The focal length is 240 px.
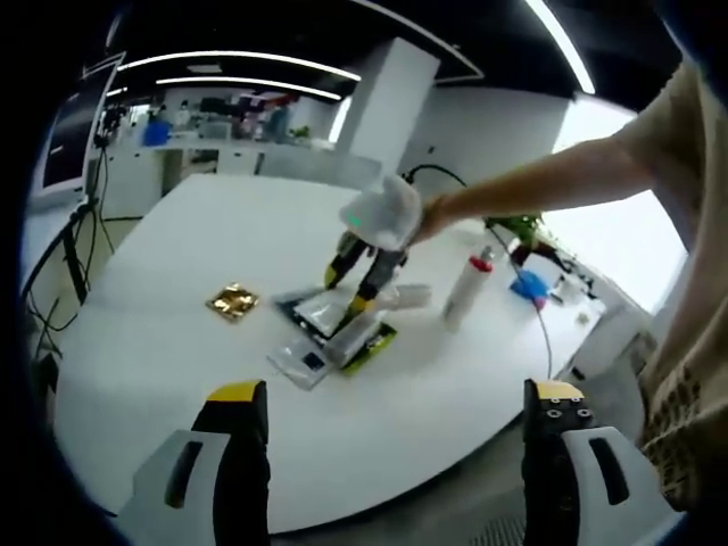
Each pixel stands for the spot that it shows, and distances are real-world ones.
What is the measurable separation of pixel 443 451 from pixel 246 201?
751mm

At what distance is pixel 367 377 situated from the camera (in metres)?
0.273

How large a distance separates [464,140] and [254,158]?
2.439 meters

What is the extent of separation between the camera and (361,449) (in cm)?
19.0

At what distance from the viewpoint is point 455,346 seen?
37.6cm

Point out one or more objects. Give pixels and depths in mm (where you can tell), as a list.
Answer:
- red cap (481,264): 362 mm
- round white table (171,353)
- pale tube (407,296): 410 mm

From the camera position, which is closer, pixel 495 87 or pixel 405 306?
pixel 405 306

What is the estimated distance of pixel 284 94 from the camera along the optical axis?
3476 millimetres

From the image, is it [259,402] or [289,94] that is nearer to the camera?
[259,402]

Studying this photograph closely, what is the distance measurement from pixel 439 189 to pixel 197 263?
3.051m

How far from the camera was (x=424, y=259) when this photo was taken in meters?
0.649

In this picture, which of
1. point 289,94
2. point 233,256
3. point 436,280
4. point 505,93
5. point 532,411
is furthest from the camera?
point 289,94

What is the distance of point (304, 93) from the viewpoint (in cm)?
364.8

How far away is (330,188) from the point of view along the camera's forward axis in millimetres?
1050

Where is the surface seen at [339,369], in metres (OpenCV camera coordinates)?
(-0.057, 0.104, 0.266)

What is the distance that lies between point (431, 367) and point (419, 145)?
3.519 meters

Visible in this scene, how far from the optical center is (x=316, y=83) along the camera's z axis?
11.787 ft

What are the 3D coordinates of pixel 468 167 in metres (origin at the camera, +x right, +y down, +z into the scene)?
(0.975, -1.369, 2.603)
